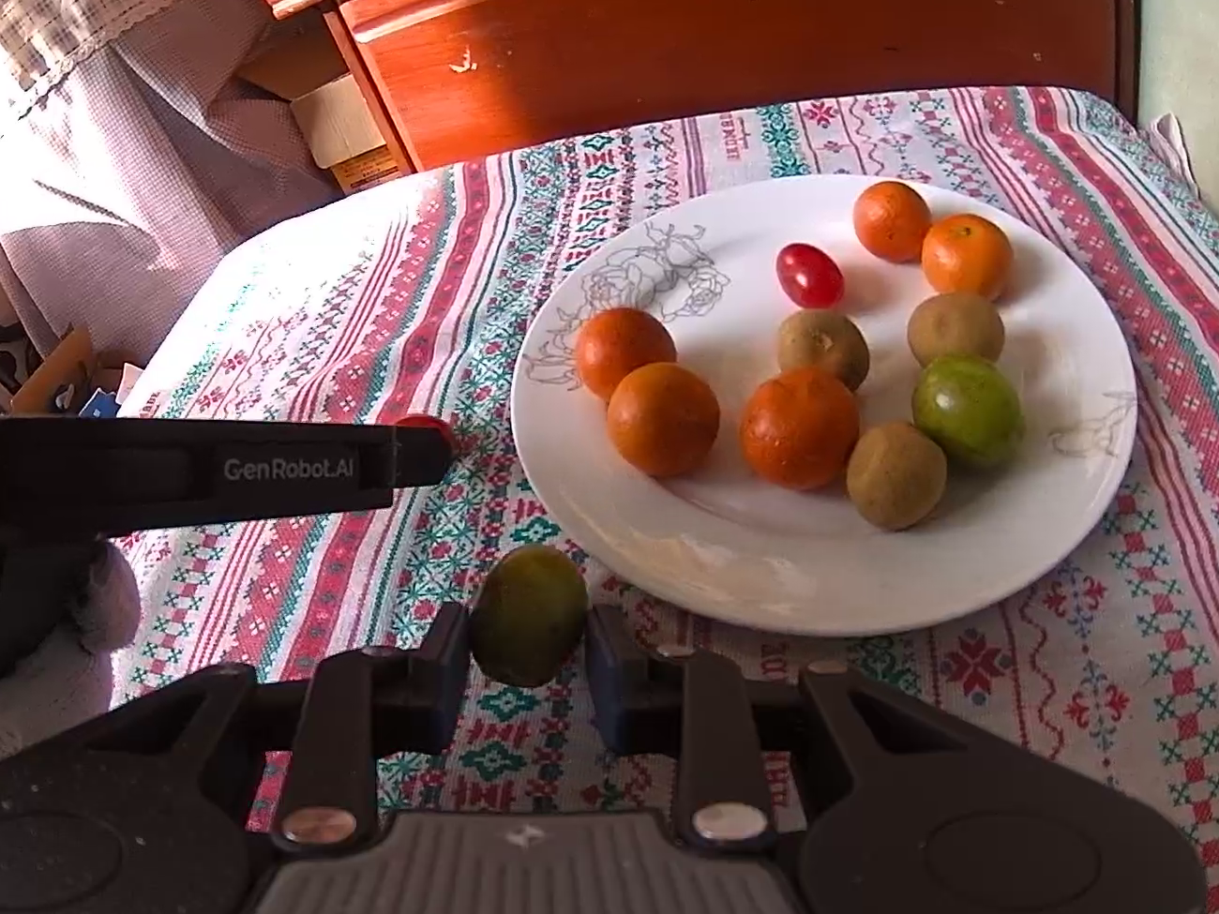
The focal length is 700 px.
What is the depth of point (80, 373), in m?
0.566
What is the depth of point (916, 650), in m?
0.141
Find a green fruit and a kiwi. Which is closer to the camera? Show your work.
Green fruit: at (530, 610), depth ≈ 13.6 cm
Kiwi: at (826, 339), depth ≈ 18.0 cm
Depths: 13.6 < 18.0
Answer: green fruit
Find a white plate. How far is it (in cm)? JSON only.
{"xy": [732, 546], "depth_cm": 16.9}
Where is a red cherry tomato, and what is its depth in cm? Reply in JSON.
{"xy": [811, 276], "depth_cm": 21.2}
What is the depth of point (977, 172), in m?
0.246
